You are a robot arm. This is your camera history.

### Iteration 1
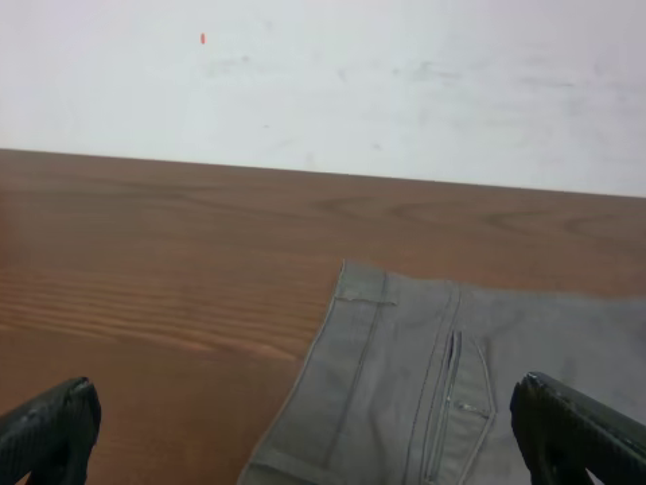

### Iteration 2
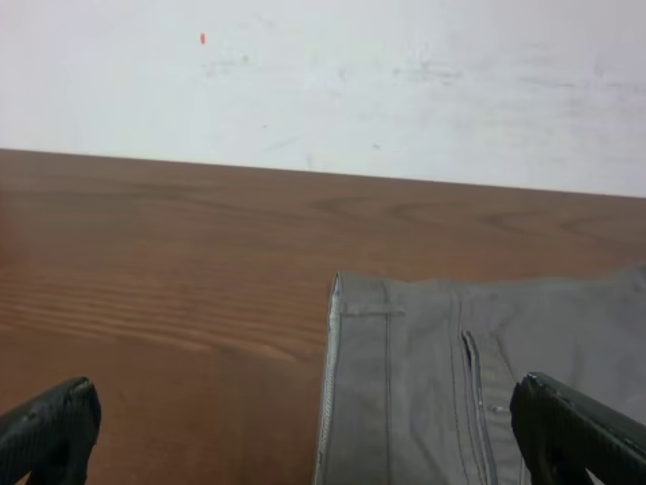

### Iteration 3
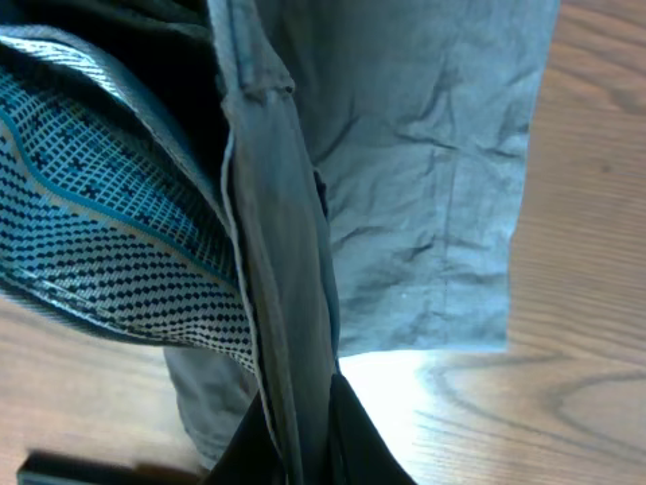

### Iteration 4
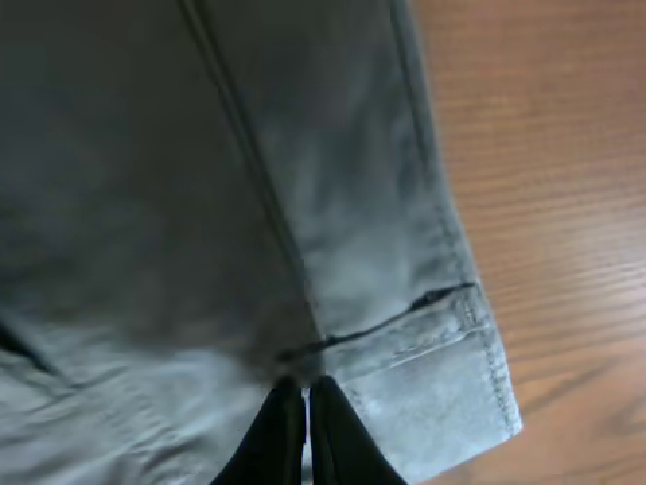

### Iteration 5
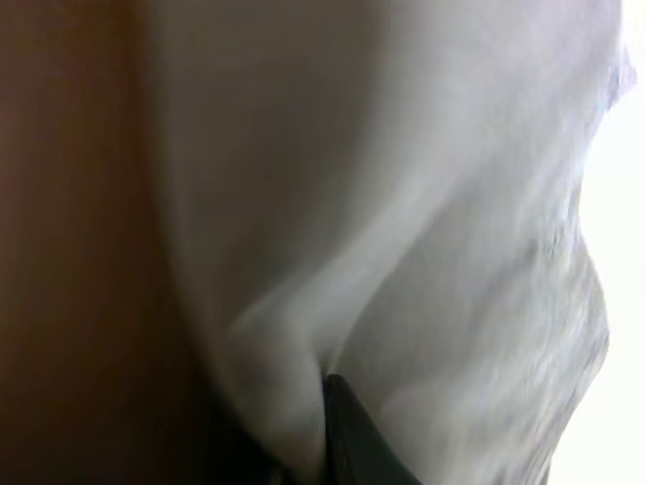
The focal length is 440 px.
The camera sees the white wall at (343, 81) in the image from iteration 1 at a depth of 53.0 centimeters.
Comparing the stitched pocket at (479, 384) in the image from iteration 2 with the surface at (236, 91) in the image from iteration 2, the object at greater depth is the surface at (236, 91) in the image from iteration 2.
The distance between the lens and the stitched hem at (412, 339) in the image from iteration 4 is 16.3 centimeters.
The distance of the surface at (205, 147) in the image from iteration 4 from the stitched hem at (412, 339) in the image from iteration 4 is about 10.1 centimeters.
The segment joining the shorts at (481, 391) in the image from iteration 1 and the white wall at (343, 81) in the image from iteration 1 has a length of 38.2 centimeters.
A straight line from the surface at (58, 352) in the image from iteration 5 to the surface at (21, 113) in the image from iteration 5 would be 4.0 centimeters long.
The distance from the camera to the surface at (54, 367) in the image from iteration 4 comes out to 12.5 centimeters.
